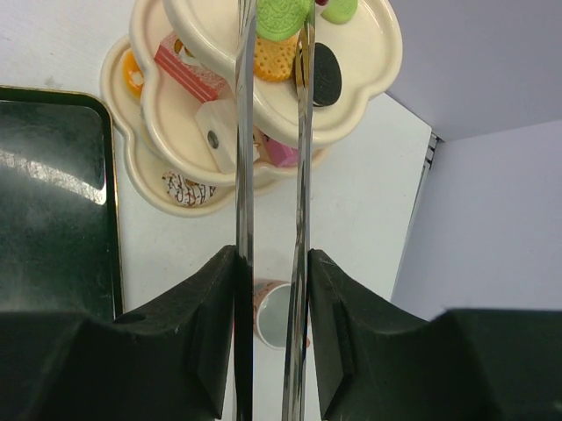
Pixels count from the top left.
depth from camera for pixel column 405, row 13
0.484 metres

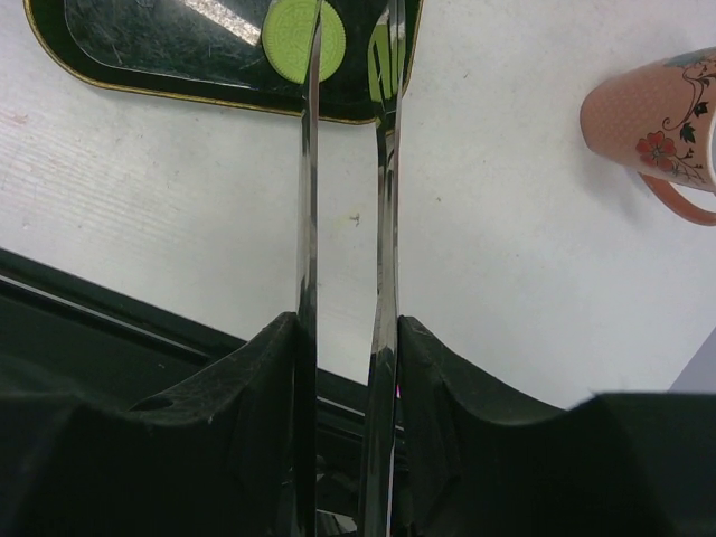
depth from camera for pixel column 215, row 491
0.061 metres

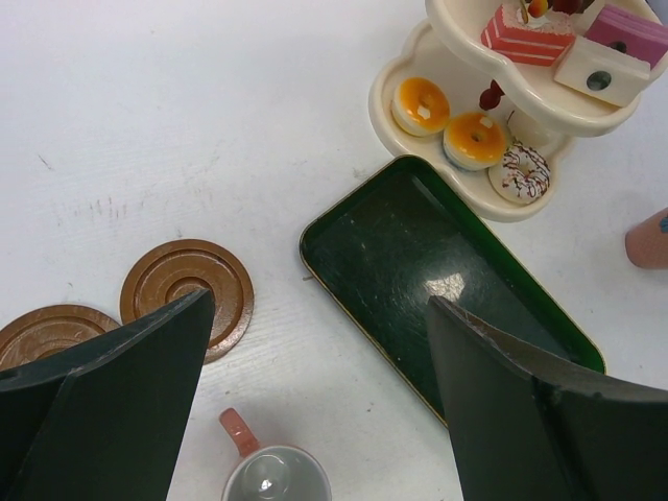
depth from camera for pixel column 411, row 112
0.435 metres

